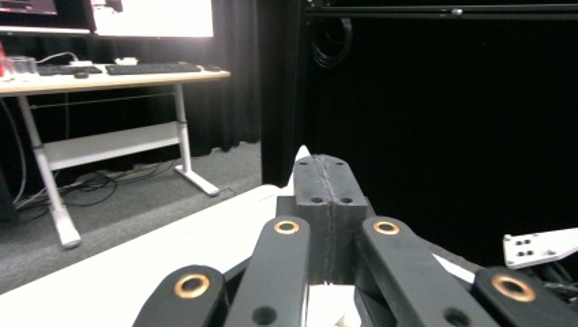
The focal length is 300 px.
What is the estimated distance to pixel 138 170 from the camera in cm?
207.2

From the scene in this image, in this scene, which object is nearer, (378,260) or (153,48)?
(378,260)

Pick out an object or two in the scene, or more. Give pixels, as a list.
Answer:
- bag (301,154)

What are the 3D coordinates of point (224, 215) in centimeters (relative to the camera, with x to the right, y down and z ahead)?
(-12.1, 9.7, 55.3)

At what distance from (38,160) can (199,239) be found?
1.40m

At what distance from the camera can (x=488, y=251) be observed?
1.11 meters

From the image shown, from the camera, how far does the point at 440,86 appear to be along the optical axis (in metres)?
1.12

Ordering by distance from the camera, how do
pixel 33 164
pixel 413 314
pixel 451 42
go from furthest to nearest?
pixel 33 164, pixel 451 42, pixel 413 314

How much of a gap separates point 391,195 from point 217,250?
1068 mm

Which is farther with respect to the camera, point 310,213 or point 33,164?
point 33,164

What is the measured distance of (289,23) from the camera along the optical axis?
1384 millimetres

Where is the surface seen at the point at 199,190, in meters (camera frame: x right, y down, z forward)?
(-0.565, 0.165, 1.868)

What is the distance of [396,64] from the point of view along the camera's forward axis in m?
1.23

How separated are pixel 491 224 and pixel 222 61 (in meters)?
1.93

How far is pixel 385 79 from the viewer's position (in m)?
1.28

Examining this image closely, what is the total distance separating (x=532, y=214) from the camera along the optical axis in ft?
3.26

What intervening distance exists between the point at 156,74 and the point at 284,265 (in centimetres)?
152.7

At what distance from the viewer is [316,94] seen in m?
1.57
